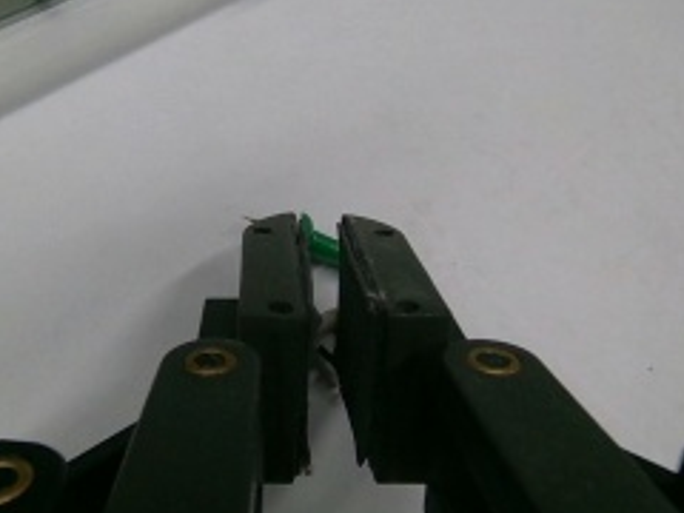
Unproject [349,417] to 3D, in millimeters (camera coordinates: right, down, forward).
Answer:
(1, 25, 95)

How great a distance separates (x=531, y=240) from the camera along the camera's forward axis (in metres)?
0.134

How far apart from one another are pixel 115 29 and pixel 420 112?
7.1cm

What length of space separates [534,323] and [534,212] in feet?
0.087

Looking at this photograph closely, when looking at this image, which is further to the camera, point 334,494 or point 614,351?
point 614,351

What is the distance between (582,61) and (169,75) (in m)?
0.105

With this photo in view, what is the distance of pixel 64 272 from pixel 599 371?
102 millimetres

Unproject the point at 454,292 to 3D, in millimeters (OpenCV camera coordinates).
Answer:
(22, 7, 123)

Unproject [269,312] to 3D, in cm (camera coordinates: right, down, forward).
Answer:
(-0.9, 0.7, 7.4)

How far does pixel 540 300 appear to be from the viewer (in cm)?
12.7

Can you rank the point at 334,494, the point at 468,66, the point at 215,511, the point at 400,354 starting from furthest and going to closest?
1. the point at 468,66
2. the point at 334,494
3. the point at 400,354
4. the point at 215,511

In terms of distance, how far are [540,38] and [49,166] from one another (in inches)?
4.91

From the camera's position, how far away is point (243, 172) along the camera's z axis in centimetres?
12.4

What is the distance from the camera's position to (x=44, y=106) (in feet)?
0.393

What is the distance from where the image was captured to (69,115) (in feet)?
0.395

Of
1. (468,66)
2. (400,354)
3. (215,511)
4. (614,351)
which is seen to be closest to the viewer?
(215,511)

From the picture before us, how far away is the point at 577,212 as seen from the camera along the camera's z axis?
0.141 metres

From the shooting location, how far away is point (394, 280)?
0.270ft

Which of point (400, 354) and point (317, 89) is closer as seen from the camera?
point (400, 354)

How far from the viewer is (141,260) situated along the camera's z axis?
0.109m

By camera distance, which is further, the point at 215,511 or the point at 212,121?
the point at 212,121

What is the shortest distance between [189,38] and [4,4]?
39 mm

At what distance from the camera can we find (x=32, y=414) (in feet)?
0.304
